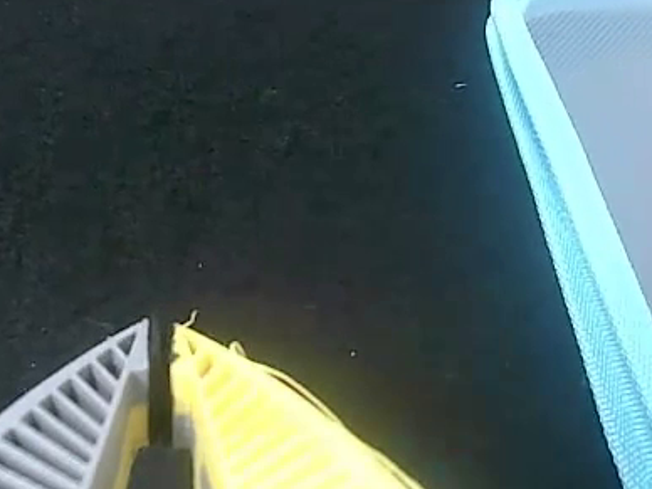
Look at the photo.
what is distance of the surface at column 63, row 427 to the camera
Approx. 101 mm
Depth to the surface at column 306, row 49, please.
Approx. 295 mm
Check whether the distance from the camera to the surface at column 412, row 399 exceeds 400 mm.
Nope
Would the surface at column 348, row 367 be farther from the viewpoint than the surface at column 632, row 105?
Nope
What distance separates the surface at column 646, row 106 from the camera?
Approx. 254 mm
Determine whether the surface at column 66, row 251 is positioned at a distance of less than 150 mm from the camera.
Nope
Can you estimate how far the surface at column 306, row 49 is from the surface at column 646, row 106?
Approx. 119 mm
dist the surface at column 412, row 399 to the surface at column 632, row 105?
Approx. 120 mm
